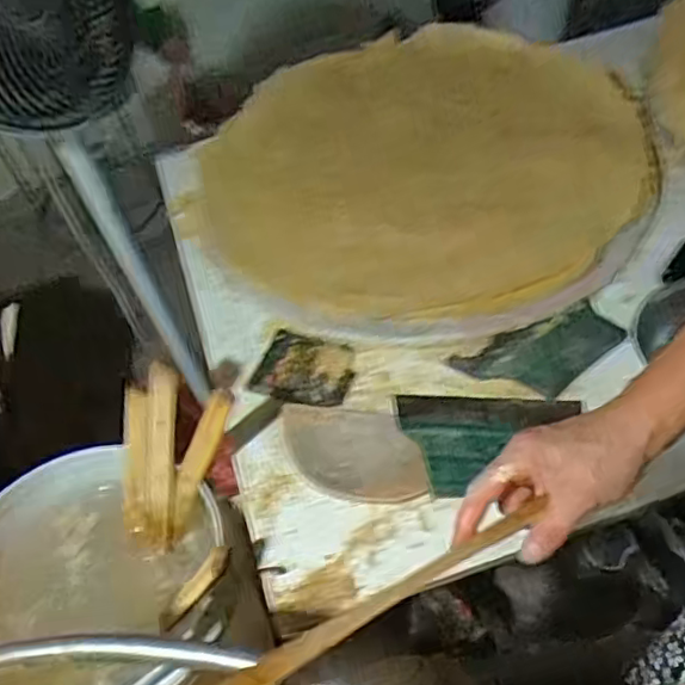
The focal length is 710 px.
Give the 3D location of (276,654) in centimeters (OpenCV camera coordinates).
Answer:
(-3.9, 18.6, 41.3)

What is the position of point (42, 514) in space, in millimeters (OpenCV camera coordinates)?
(-331, 192, 794)

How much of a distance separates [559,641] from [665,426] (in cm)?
94.3

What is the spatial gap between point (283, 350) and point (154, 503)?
0.742ft

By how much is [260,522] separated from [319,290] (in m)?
0.299

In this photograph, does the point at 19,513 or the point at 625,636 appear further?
the point at 625,636

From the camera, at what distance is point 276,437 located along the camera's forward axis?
2.513 feet

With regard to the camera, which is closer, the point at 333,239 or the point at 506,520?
the point at 506,520

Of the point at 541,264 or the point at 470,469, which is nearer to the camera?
the point at 470,469

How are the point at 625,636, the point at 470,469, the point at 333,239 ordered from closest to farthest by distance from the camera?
the point at 470,469 → the point at 333,239 → the point at 625,636

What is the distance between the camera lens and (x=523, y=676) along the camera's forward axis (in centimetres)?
119.1

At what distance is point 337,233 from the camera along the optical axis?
0.928 metres

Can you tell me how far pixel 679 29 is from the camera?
1.068 meters

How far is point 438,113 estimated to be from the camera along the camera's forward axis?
111.9 centimetres

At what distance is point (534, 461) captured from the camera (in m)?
0.442

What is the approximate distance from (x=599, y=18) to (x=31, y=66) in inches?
73.25

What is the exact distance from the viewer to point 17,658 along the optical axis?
505 mm

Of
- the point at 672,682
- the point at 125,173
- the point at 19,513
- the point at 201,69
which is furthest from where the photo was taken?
the point at 125,173

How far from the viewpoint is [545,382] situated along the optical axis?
2.503 feet

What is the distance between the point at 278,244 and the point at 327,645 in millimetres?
594

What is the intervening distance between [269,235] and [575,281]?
1.274ft

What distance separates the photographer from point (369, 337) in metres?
0.831

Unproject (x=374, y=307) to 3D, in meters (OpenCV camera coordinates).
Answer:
(0.039, -0.041, 0.859)
